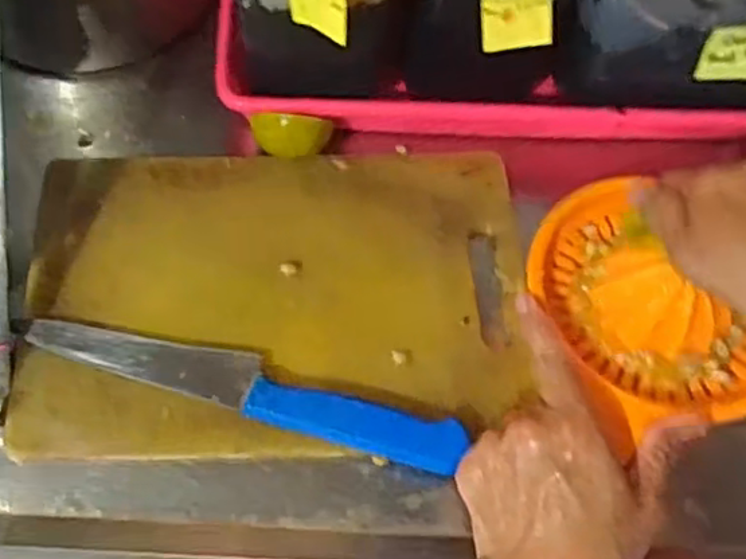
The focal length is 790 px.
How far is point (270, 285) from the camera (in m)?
0.461
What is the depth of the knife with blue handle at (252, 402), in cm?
43.3
